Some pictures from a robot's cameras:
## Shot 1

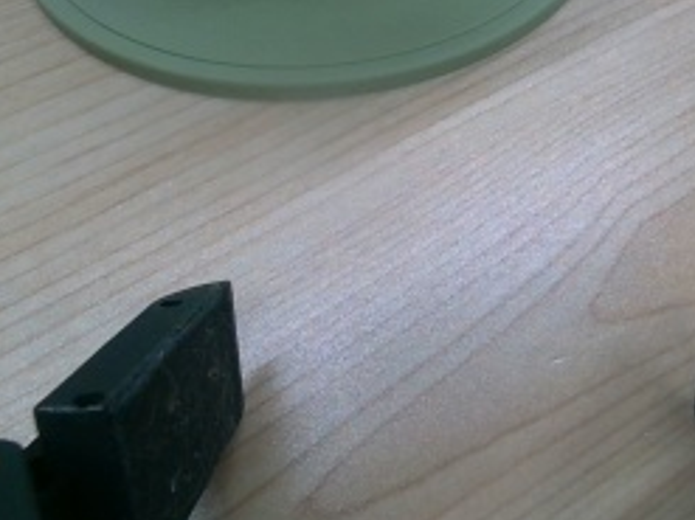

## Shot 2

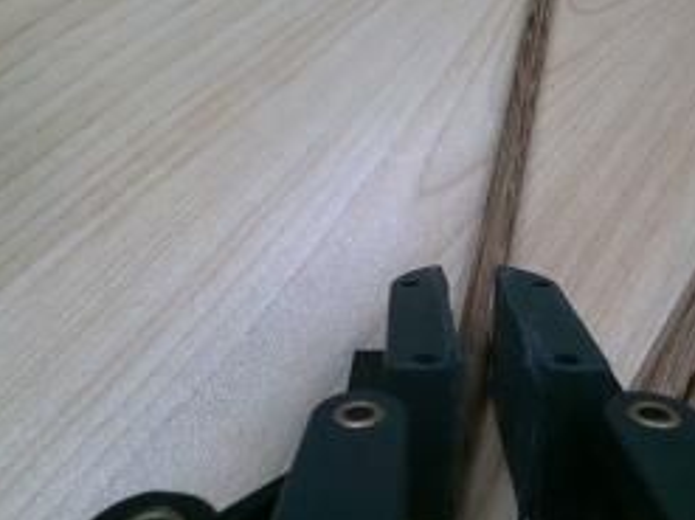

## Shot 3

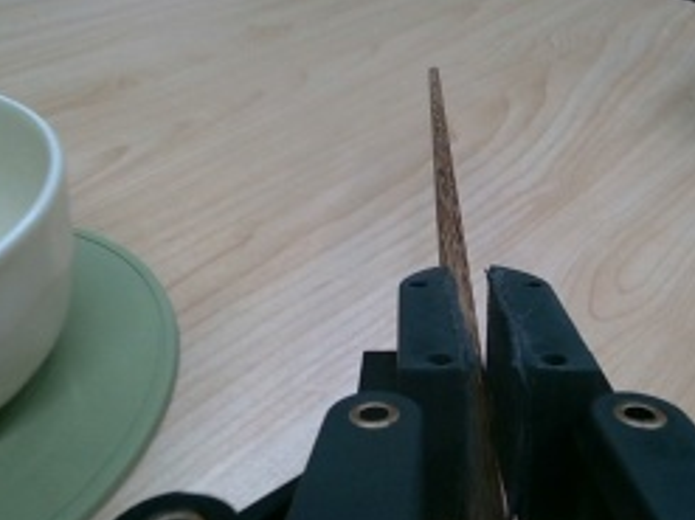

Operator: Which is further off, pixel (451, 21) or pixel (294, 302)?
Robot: pixel (451, 21)
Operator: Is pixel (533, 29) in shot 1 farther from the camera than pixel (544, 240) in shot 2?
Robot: Yep
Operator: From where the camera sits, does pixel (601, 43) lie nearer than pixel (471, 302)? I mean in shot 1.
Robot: Nope
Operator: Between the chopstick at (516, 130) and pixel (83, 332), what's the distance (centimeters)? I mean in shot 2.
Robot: 10.1
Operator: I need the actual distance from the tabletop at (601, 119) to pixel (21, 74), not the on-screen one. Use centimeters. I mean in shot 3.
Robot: 32.5
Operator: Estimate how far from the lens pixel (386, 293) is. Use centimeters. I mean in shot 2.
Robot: 11.9
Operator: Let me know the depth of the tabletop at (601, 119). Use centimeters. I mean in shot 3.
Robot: 33.9
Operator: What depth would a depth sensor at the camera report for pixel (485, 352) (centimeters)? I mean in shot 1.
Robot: 10.4
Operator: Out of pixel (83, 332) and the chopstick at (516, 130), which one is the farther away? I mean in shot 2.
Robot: chopstick at (516, 130)
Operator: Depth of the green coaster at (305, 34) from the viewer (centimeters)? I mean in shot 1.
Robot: 14.5
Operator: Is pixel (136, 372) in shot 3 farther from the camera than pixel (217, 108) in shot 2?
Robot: Yep
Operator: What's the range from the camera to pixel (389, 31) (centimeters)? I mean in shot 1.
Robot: 14.3
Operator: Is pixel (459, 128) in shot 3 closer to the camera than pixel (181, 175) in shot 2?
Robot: Nope
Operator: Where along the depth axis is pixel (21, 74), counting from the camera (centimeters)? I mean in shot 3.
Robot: 36.1
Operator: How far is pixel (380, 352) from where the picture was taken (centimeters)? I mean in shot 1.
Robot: 10.6
